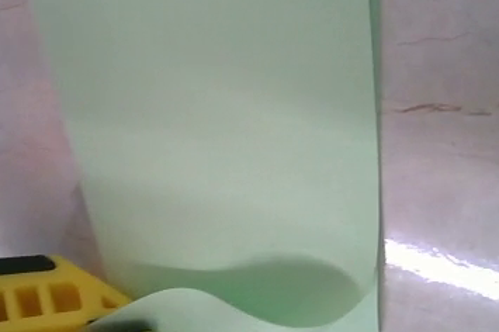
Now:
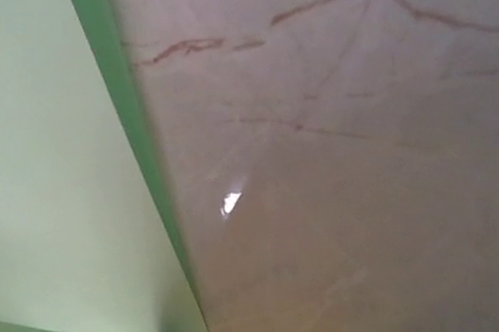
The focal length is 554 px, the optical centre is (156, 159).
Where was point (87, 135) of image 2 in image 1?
[335, 148]
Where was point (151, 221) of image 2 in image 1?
[367, 208]
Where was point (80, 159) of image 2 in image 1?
[322, 163]
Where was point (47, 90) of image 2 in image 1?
[311, 116]
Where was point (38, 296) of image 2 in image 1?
[234, 253]
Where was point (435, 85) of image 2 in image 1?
out of view
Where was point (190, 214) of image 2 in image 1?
[399, 206]
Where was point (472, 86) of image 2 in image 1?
out of view
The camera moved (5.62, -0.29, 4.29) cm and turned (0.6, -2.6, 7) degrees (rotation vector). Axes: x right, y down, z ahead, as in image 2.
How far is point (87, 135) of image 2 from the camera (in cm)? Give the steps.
Match in image 1: (335, 148)
Lens distortion: small
Corrected for the turn = (335, 148) rotated by (-0.6, 2.6, -7) degrees = (361, 130)
Parallax in x = 361 − 87 = 274 px
Pixels from centre = 361 − 156 = 205 px
Depth = (focal length × move right − pixels from centre × move ahead) ÷ parallax = (554 × 5.62 − 205 × 4.29) ÷ 274 = (3113.48 − 879.45) ÷ 274 = 2234.03 ÷ 274 = 8.2 cm
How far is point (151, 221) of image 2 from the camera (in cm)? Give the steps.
Match in image 1: (367, 208)
Lens distortion: small
Corrected for the turn = (367, 208) rotated by (-0.6, 2.6, -7) degrees = (401, 187)
Parallax in x = 401 − 151 = 250 px
Pixels from centre = 401 − 156 = 245 px
Depth = (focal length × move right − pixels from centre × move ahead) ÷ parallax = (554 × 5.62 − 245 × 4.29) ÷ 250 = (3113.48 − 1051.05) ÷ 250 = 2062.43 ÷ 250 = 8.2 cm
